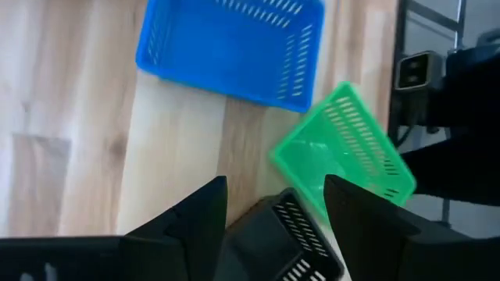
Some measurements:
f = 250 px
Which way should the camera turn, left or right, for the green basket seen at (337, 144) to leave the frame before whatever is at the centre of the current view does?
Answer: left
Is the claim 'the green basket seen at (337, 144) is not on the left side of the photo' correct?
Answer: yes
